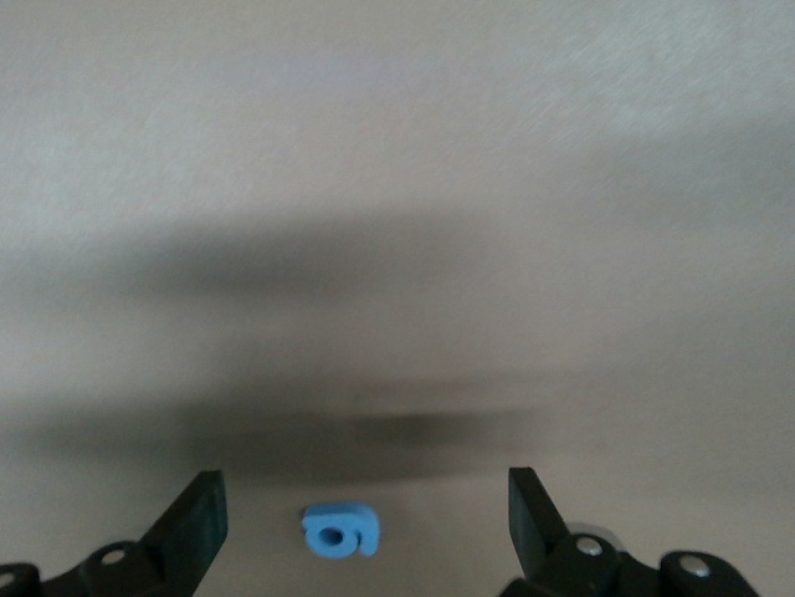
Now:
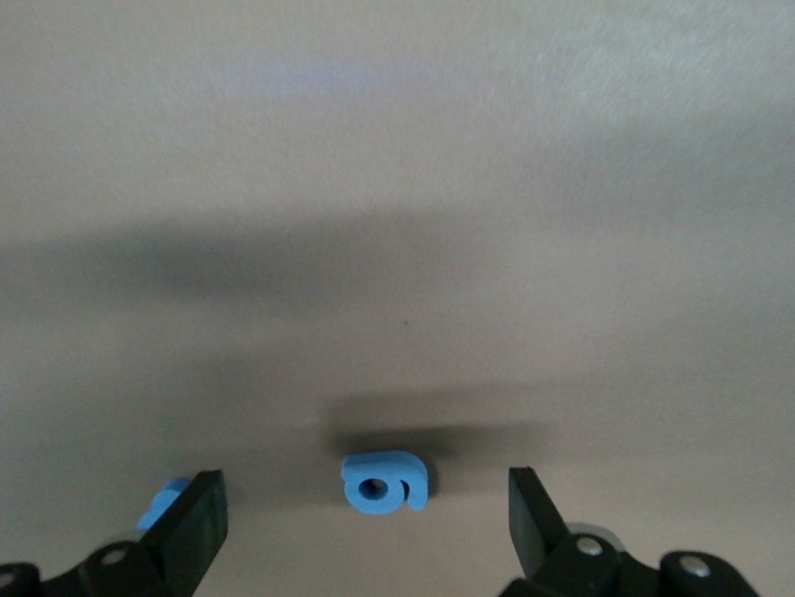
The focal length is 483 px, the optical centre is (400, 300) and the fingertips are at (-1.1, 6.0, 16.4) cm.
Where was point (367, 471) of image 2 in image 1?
[327, 520]
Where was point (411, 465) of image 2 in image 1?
[365, 516]
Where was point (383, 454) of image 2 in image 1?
[342, 505]
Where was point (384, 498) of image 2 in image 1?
[340, 544]
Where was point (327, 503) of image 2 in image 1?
[288, 547]
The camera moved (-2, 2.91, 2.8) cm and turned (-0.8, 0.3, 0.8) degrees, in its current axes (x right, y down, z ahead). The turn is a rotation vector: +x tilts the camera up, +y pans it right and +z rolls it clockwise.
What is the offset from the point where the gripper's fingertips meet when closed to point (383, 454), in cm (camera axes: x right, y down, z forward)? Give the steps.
Match in image 1: (342, 505)
Lens distortion: small
Corrected for the turn = (342, 505) rotated by (0.8, -0.3, -0.8) degrees = (343, 498)
Parallax in y = 498 - 454 = 44 px
Pixels from centre = 498 - 300 = 198 px
Depth = (focal length * move down - pixels from centre * move ahead) / parallax = (483 * 2.91 - 198 * 2.8) / 44 = (1405.53 - 554.4) / 44 = 851.13 / 44 = 19.3 cm
Right of the camera = (x - centre x) * depth / focal length = (383 - 400) * 19.3 / 483 = -0.7 cm
Down from the camera = (y - centre y) * depth / focal length = (454 - 300) * 19.3 / 483 = 6.2 cm
Offset = (right, down, depth) - fingertips = (-0.7, 6.2, 19.3) - (-1.1, 6.0, 16.4) = (0.4, 0.2, 2.9) cm
Is that point where the fingertips would close? no
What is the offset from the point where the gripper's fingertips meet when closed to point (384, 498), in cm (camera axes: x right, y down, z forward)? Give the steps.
Match in image 1: (340, 544)
Lens distortion: small
Corrected for the turn = (340, 544) rotated by (0.8, -0.3, -0.8) degrees = (341, 537)
Parallax in x = 341 - 384 = -43 px
Pixels from centre = 341 - 400 = -59 px
Depth = (focal length * move right - pixels from centre * move ahead) / parallax = (483 * (-2) - (-59) * 2.8) / (-43) = (-966 - (-165.2)) / (-43) = -800.8 / (-43) = 18.6 cm
Right of the camera = (x - centre x) * depth / focal length = (384 - 400) * 18.6 / 483 = -0.6 cm
Down from the camera = (y - centre y) * depth / focal length = (498 - 300) * 18.6 / 483 = 7.6 cm
Offset = (right, down, depth) - fingertips = (-0.6, 7.6, 18.6) - (-1.1, 6.0, 16.4) = (0.5, 1.6, 2.2) cm
Is that point where the fingertips would close? no
